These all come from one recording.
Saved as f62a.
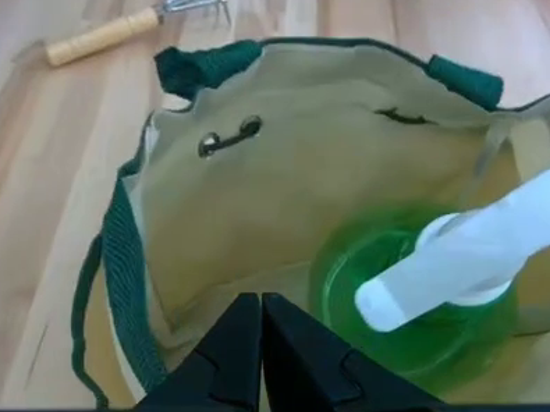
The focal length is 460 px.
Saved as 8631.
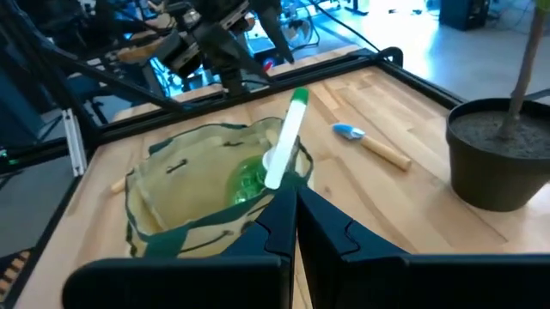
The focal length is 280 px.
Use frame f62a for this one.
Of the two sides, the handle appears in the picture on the left.
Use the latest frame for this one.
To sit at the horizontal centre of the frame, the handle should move left.
